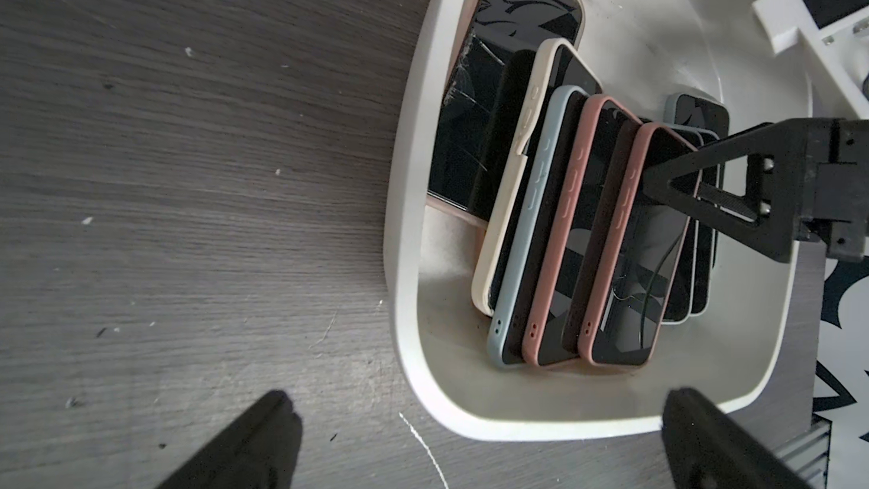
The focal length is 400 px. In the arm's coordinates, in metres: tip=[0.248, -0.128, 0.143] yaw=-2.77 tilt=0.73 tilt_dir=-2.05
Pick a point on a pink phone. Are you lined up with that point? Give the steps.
Pink phone: at (646, 228)
Where the gripper would land if lowered vertically: (390, 344)
Offset right in the image ≈ 0.183 m
Offset up in the image ≈ 0.025 m
Image right, in the arm's axes = (cos(yaw), sin(yaw)) = (cos(-2.77), sin(-2.77)) = (-0.932, -0.363)
Image up, in the arm's axes = (-sin(yaw), cos(yaw)) = (0.363, -0.932)
Move = offset right · image right + offset up · image up = 0.183 · (-0.932, -0.363) + 0.025 · (0.363, -0.932) = (-0.161, -0.090) m
Target = tip + move = (0.248, -0.128) + (-0.161, -0.090) = (0.087, -0.218) m
Distance to move = √((-0.161)² + (-0.090)²) = 0.184 m
Lined up (within 0.02 m)? 0.184 ≥ 0.02, so no
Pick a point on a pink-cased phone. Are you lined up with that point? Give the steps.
Pink-cased phone: at (602, 285)
Where the gripper would land if lowered vertically: (390, 344)
Offset right in the image ≈ 0.139 m
Offset up in the image ≈ -0.004 m
Image right, in the arm's axes = (cos(yaw), sin(yaw)) = (cos(-2.77), sin(-2.77)) = (-0.932, -0.363)
Image up, in the arm's axes = (-sin(yaw), cos(yaw)) = (0.363, -0.932)
Move = offset right · image right + offset up · image up = 0.139 · (-0.932, -0.363) + (-0.004) · (0.363, -0.932) = (-0.131, -0.047) m
Target = tip + move = (0.248, -0.128) + (-0.131, -0.047) = (0.117, -0.175) m
Distance to move = √((-0.131)² + (-0.047)²) = 0.139 m
Lined up (within 0.02 m)? 0.139 ≥ 0.02, so no
